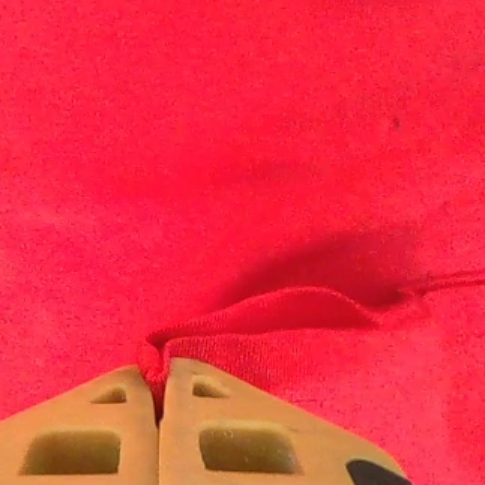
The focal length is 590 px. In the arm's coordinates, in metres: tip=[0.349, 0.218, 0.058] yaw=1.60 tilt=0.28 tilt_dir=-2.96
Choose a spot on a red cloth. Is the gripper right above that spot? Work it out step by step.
Red cloth: at (47, 93)
Where the gripper would land: (170, 311)
Offset right in the picture ~ -0.027 m
Offset up in the picture ~ 0.046 m
Picture right, in the arm's axes = (cos(yaw), sin(yaw)) = (cos(1.60), sin(1.60)) = (-0.029, 1.000)
Picture up, in the arm's axes = (-sin(yaw), cos(yaw)) = (-1.000, -0.029)
Move = offset right * picture right + offset up * picture up = -0.027 * (-0.029, 1.000) + 0.046 * (-1.000, -0.029) = (-0.045, -0.028) m
Target = tip + move = (0.349, 0.218) + (-0.045, -0.028) = (0.304, 0.190) m
Length of the move = sqrt((-0.045)**2 + (-0.028)**2) = 0.053 m
Lined up (within 0.02 m)? 0.053 >= 0.02, so no
